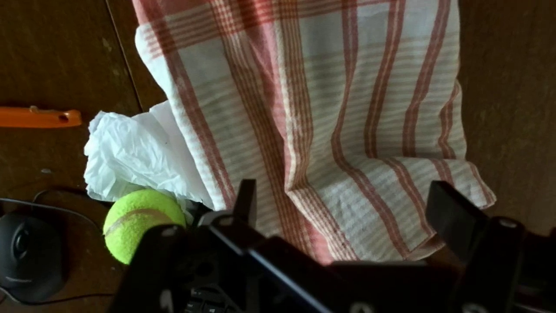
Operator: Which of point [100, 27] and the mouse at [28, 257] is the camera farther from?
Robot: mouse at [28, 257]
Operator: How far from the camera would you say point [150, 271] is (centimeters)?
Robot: 8.9
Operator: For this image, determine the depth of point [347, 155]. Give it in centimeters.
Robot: 25.3
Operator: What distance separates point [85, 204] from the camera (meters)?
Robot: 0.302
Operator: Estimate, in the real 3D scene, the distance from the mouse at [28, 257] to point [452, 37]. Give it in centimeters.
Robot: 39.1
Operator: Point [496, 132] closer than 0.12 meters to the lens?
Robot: No.
